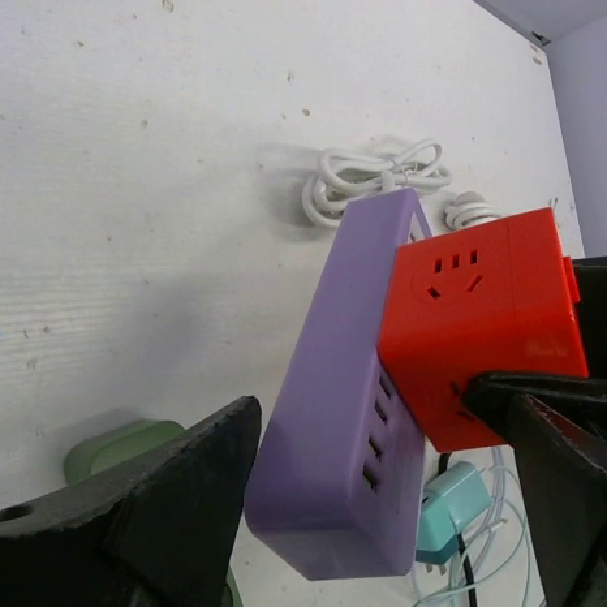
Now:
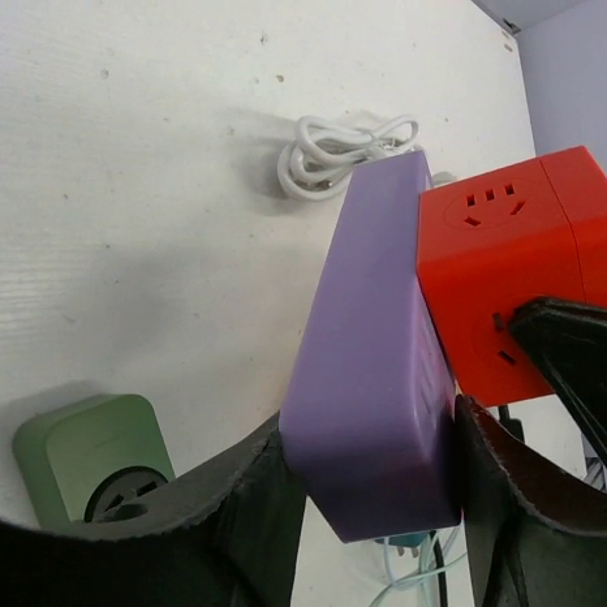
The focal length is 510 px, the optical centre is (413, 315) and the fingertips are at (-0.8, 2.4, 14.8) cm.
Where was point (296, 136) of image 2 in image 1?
[319, 168]
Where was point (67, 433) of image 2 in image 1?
[110, 456]
